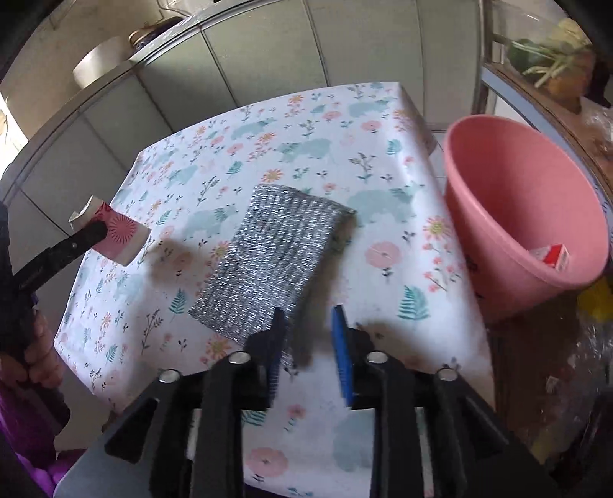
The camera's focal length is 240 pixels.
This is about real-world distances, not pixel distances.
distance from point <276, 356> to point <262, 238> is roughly 11 centimetres
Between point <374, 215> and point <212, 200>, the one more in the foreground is point <374, 215>.
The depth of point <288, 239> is 17 centimetres.
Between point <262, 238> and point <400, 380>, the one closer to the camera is point <400, 380>.
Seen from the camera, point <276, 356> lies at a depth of 9 centimetres.
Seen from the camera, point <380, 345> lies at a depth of 12 centimetres.
